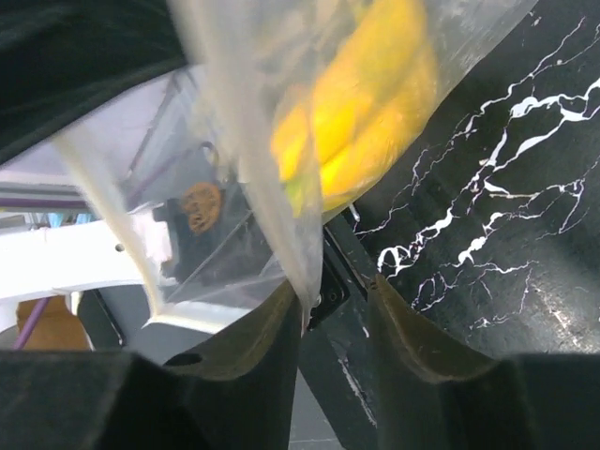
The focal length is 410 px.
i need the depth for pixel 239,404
Pixel 239,404 sits about 5.4 cm away.
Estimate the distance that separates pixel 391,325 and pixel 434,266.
Close to 27.0 cm.
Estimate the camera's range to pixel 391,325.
Roughly 9.2 cm from the viewpoint.
